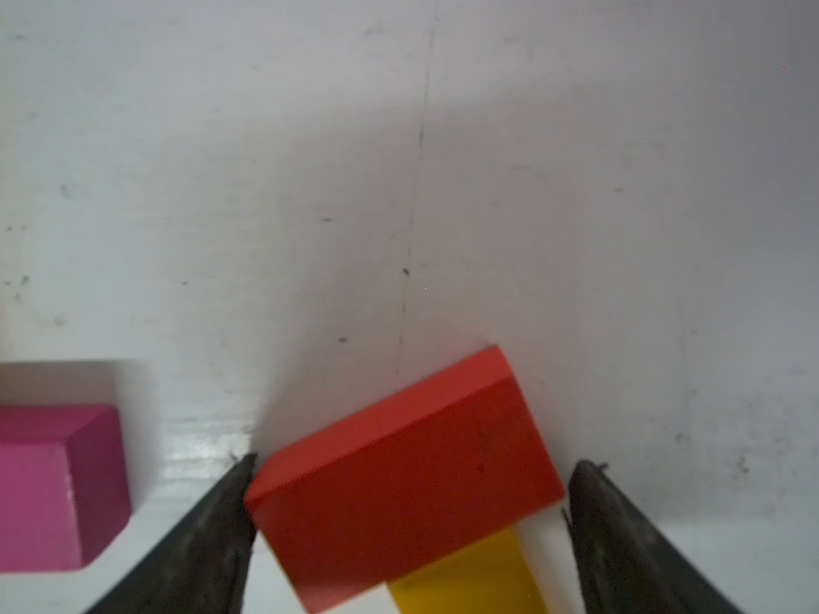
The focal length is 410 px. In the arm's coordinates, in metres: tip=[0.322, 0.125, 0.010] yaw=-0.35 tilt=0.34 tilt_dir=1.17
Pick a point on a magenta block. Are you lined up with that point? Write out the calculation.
Magenta block: at (1, 491)
Going straight down, the gripper lands at: (423, 488)
Error right in the picture ≈ -0.086 m
Error up in the picture ≈ 0.006 m
Picture right, in the arm's axes = (cos(yaw), sin(yaw)) = (cos(-0.35), sin(-0.35)) = (0.939, -0.343)
Picture up, in the arm's axes = (-sin(yaw), cos(yaw)) = (0.343, 0.939)
Move = error right · picture right + error up · picture up = -0.086 · (0.939, -0.343) + 0.006 · (0.343, 0.939) = (-0.079, 0.035) m
Goal = tip + move = (0.322, 0.125) + (-0.079, 0.035) = (0.243, 0.160) m
Length of the move = √((-0.079)² + 0.035²) = 0.086 m
Lined up (within 0.02 m)? 0.086 ≥ 0.02, so no
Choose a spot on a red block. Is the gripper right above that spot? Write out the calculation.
Red block: at (431, 469)
Going straight down, the gripper lands at: (423, 488)
Error right in the picture ≈ 0.001 m
Error up in the picture ≈ 0.012 m
Picture right, in the arm's axes = (cos(yaw), sin(yaw)) = (cos(-0.35), sin(-0.35)) = (0.939, -0.343)
Picture up, in the arm's axes = (-sin(yaw), cos(yaw)) = (0.343, 0.939)
Move = error right · picture right + error up · picture up = 0.001 · (0.939, -0.343) + 0.012 · (0.343, 0.939) = (0.005, 0.011) m
Goal = tip + move = (0.322, 0.125) + (0.005, 0.011) = (0.327, 0.136) m
Length of the move = √(0.005² + 0.011²) = 0.012 m
Lined up (within 0.02 m)? 0.012 < 0.02, so yes
